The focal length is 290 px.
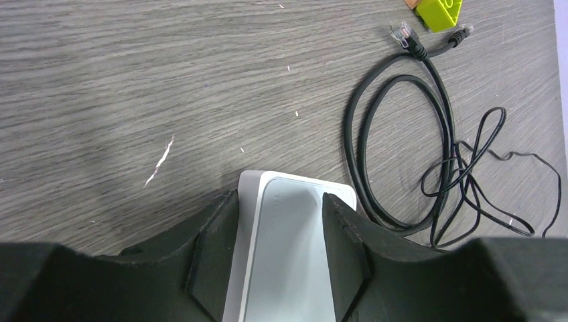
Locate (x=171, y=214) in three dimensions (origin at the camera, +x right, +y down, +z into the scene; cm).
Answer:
(-5.2, 2.4, 13.4)

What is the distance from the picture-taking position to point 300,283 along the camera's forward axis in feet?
0.483

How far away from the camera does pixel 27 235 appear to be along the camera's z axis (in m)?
0.105

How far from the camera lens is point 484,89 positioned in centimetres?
33.2

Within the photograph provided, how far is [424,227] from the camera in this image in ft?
0.828

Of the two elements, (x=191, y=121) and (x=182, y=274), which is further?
(x=191, y=121)

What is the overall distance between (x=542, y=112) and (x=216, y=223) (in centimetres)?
57.4

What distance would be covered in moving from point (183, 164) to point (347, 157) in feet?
0.354

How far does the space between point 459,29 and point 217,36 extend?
27.1 centimetres

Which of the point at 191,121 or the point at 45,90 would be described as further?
the point at 191,121

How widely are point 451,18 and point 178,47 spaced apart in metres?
0.225

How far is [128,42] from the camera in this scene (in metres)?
0.124

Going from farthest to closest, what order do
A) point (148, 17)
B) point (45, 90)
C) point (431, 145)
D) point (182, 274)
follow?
point (431, 145), point (148, 17), point (45, 90), point (182, 274)

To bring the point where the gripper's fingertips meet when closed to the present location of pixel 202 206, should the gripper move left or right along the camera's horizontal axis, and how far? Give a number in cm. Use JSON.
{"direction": "left", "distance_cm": 3.8}

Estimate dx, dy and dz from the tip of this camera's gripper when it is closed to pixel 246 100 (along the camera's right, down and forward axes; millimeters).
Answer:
(-18, -51, 7)

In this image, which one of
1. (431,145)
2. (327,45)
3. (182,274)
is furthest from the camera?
(431,145)

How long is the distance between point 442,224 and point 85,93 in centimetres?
29.6

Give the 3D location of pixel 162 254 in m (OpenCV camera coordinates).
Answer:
(-0.029, 0.022, 0.069)

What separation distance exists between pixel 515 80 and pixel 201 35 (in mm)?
434

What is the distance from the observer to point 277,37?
0.549ft

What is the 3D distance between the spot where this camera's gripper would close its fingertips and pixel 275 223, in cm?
1.5

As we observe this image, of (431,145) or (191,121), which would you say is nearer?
(191,121)

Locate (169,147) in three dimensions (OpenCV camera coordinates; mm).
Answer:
(-53, -7, 134)

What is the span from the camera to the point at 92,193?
4.59 inches

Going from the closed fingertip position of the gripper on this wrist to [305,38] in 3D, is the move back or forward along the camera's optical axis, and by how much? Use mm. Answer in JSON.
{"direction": "forward", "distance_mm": 30}

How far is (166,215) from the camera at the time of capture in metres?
0.133

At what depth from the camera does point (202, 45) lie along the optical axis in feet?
0.467
